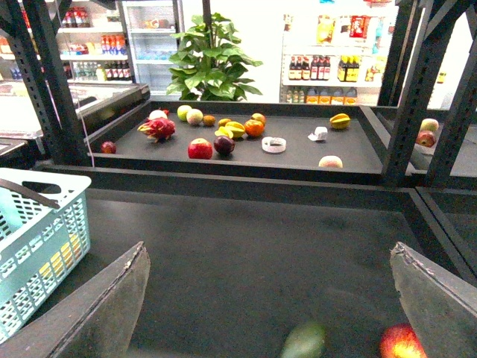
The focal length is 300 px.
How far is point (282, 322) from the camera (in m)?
0.55
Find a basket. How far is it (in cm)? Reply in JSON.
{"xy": [43, 227], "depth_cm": 50.9}
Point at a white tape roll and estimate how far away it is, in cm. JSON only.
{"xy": [272, 145], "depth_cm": 120.5}
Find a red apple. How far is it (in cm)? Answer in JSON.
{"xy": [199, 149], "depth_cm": 107.6}
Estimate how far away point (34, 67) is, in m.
0.83
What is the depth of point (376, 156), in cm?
112.9
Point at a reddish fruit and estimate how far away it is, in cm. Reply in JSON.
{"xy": [108, 147], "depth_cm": 111.0}
